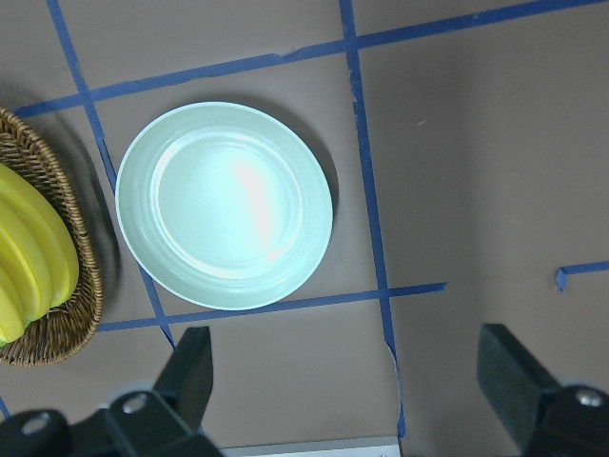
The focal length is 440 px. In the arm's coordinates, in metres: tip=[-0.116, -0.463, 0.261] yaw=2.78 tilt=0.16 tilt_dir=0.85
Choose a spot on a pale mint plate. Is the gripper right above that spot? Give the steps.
Pale mint plate: at (225, 202)
Going straight down, the gripper lands at: (346, 169)
Gap right in the image ~ -0.113 m
Gap up in the image ~ -0.029 m
Image right, in the arm's axes = (cos(yaw), sin(yaw)) = (cos(2.78), sin(2.78)) = (-0.935, 0.354)
Image up, in the arm's axes = (-sin(yaw), cos(yaw)) = (-0.354, -0.935)
Move = gap right * image right + gap up * image up = -0.113 * (-0.935, 0.354) + (-0.029) * (-0.354, -0.935) = (0.116, -0.013) m
Goal = tip + move = (-0.116, -0.463) + (0.116, -0.013) = (0.000, -0.476) m
Distance to move = sqrt(0.116**2 + (-0.013)**2) = 0.117 m
Lined up (within 0.02 m)? 0.117 >= 0.02, so no
